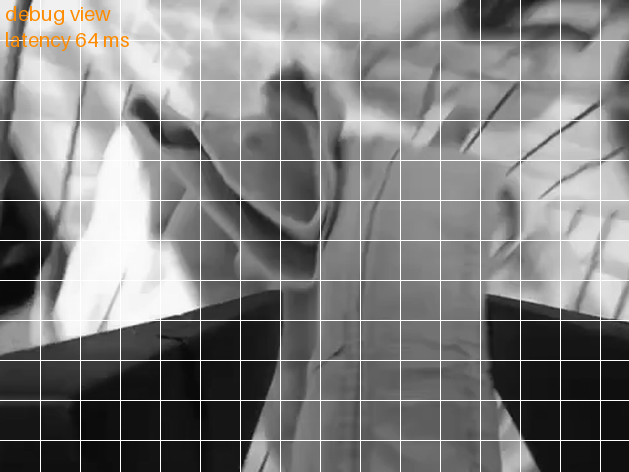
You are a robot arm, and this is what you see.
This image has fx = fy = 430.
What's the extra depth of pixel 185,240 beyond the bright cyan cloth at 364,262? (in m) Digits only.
0.067
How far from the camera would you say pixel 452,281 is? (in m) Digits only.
0.105
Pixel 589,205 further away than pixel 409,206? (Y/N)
Y.
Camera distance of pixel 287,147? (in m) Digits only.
0.153
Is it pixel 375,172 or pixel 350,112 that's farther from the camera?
pixel 350,112
